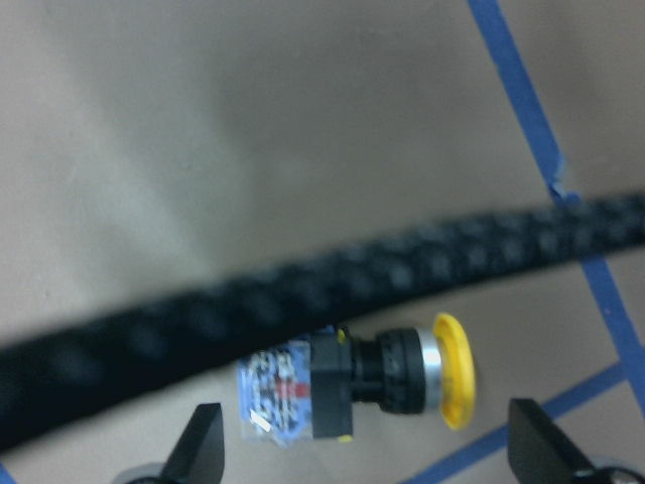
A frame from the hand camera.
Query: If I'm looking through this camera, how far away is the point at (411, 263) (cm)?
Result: 18.0 cm.
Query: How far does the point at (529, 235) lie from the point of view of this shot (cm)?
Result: 18.4 cm.
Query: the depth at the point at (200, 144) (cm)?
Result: 16.6 cm.
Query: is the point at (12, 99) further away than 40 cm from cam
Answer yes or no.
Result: No.
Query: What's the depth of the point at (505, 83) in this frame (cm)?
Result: 17.2 cm.
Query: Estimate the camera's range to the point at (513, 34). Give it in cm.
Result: 16.9 cm.
